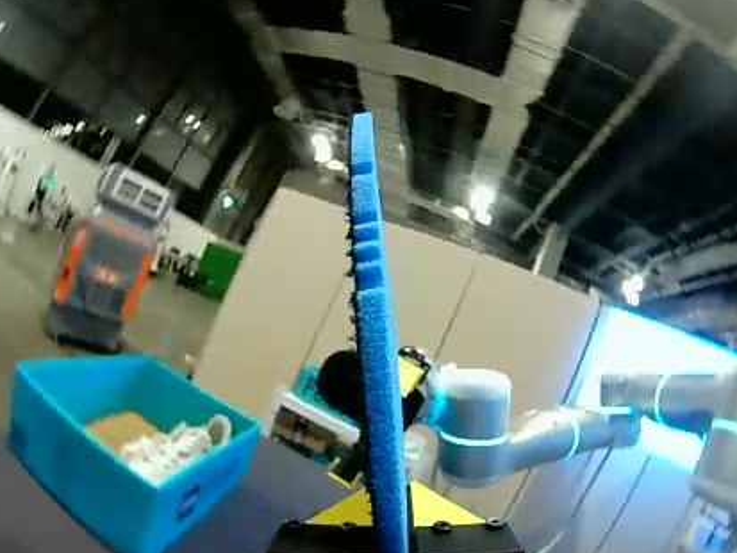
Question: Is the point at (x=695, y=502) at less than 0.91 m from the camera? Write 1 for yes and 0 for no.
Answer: 0

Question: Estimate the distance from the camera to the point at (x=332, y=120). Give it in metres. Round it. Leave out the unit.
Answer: 7.4

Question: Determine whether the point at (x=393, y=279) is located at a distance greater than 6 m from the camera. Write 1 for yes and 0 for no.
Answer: 0

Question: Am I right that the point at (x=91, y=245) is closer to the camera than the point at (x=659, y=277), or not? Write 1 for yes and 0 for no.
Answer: 1

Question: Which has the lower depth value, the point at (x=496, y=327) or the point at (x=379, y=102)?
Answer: point at (x=496, y=327)

